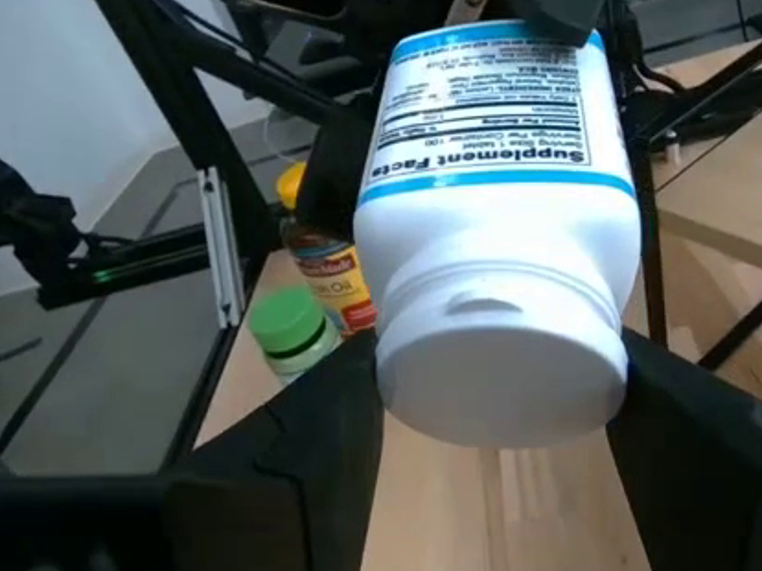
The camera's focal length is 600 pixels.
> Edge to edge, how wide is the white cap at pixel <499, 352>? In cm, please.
3.5 cm.
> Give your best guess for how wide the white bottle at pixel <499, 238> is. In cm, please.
4.4 cm.
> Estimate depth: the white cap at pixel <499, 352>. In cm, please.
8.2 cm.
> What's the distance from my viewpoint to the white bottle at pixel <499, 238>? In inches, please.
3.4 in.
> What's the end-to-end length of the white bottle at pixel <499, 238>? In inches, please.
3.0 in.
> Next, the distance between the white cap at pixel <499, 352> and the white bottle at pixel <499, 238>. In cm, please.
1.7 cm.
